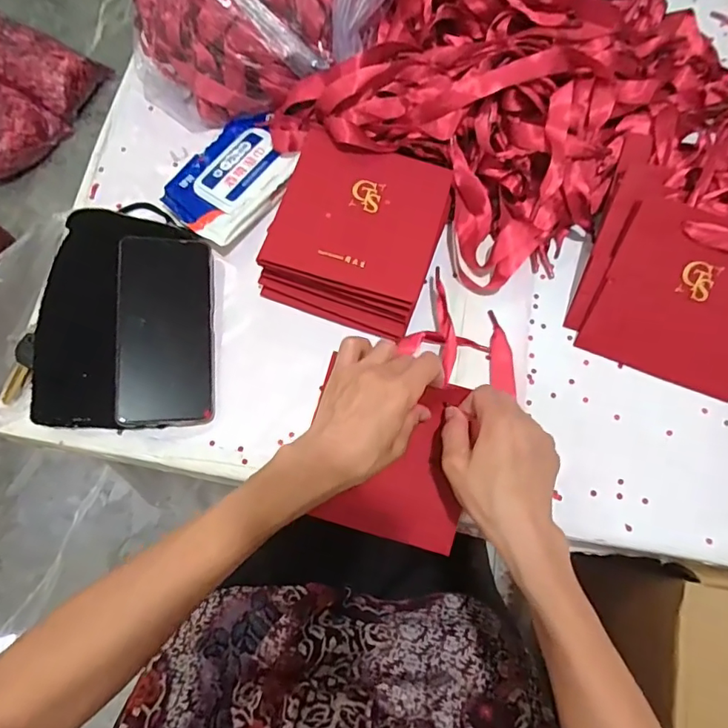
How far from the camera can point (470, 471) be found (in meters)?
0.359

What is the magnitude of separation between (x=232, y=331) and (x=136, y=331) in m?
0.083

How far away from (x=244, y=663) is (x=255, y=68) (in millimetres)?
551

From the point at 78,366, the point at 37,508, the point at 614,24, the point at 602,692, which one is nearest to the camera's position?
the point at 602,692

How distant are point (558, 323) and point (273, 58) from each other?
36.0 cm

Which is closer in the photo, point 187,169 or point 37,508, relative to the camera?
point 187,169

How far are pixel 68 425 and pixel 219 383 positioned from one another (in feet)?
0.428

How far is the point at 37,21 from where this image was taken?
1540 mm

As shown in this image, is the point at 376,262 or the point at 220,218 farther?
the point at 220,218

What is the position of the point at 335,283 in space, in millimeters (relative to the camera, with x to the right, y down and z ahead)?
(-25, -69, 435)

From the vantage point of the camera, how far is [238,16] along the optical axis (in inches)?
17.80

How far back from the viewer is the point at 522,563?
33.1cm

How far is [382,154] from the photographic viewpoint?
1.499ft

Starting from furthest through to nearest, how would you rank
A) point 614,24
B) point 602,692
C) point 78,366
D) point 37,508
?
point 37,508 > point 614,24 > point 78,366 > point 602,692

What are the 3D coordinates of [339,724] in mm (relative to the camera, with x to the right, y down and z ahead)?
(-19, 285, 399)

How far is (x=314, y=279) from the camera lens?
435mm

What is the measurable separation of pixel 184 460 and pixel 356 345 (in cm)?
18.2

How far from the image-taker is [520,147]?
467mm

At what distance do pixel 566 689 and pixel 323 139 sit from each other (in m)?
0.465

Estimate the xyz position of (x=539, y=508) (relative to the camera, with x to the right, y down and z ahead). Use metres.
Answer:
(0.119, 0.099, 0.344)

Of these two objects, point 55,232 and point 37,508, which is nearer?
point 55,232

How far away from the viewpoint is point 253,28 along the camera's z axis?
1.495 ft

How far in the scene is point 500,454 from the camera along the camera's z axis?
35.4cm
